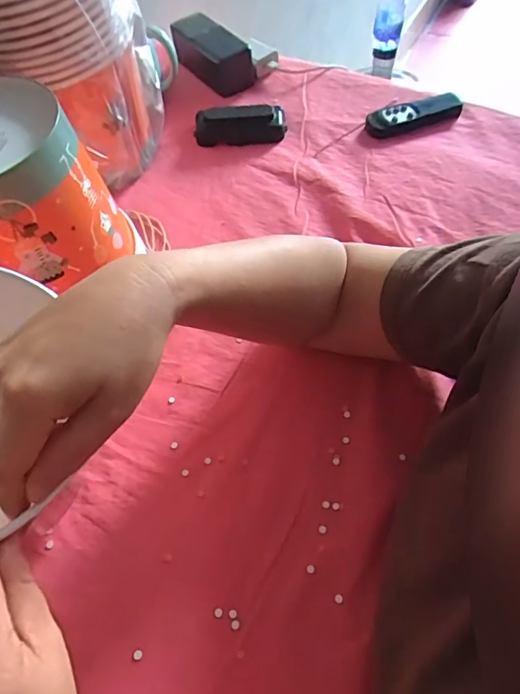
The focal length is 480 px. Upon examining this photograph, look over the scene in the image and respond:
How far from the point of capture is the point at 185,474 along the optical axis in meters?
0.375

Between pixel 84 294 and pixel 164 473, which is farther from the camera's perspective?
pixel 164 473

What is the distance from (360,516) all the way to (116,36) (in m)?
0.459

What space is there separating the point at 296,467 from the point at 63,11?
40.7cm

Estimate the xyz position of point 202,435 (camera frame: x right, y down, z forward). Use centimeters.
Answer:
(-4.6, 7.2, 38.9)

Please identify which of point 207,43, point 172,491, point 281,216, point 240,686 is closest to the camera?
point 240,686

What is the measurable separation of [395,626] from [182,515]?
0.161 metres

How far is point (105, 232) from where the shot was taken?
38.9 cm

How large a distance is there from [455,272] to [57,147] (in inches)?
10.97

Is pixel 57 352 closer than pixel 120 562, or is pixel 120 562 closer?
pixel 57 352

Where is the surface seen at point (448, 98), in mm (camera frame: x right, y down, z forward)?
(226, -299, 578)

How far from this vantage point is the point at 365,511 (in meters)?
0.349

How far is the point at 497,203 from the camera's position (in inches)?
19.66

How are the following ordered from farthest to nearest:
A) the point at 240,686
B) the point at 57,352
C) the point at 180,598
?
the point at 180,598, the point at 240,686, the point at 57,352

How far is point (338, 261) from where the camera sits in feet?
1.177

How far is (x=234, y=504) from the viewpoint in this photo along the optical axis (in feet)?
1.180

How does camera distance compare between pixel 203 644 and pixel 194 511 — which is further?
pixel 194 511

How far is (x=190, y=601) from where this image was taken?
33.0 cm

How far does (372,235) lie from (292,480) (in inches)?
10.13

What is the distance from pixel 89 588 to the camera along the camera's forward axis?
336 millimetres

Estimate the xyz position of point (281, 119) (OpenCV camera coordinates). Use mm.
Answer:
(26, -276, 585)

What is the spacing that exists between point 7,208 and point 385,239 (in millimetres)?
334

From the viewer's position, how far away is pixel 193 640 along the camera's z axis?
1.041 ft
